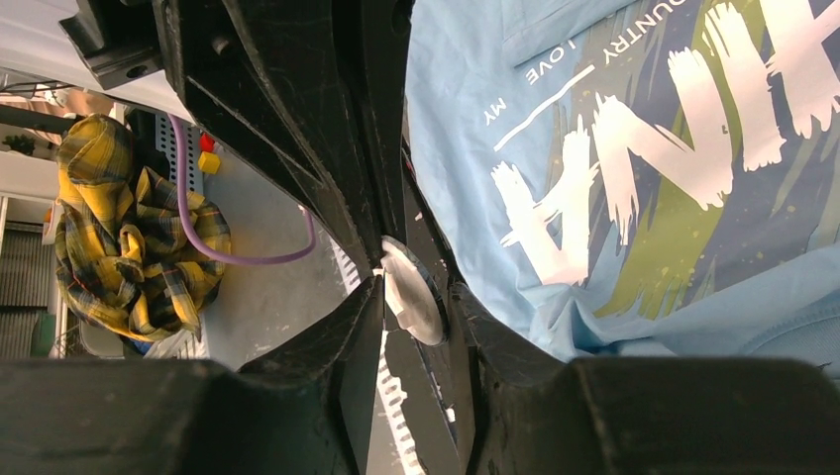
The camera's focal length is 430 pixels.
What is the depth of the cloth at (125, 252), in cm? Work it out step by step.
Actual size ≈ 30.0 cm
Edge pixels: (59, 147), (175, 332)
Size in pixels = √((175 − 59)² + (332 − 147)²) = 218 px
Depth = focal length × actual size / size in pixels = 430 × 30.0 / 218 = 59.2 cm
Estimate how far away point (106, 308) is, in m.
0.606
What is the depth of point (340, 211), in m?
0.133
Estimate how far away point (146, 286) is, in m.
0.626
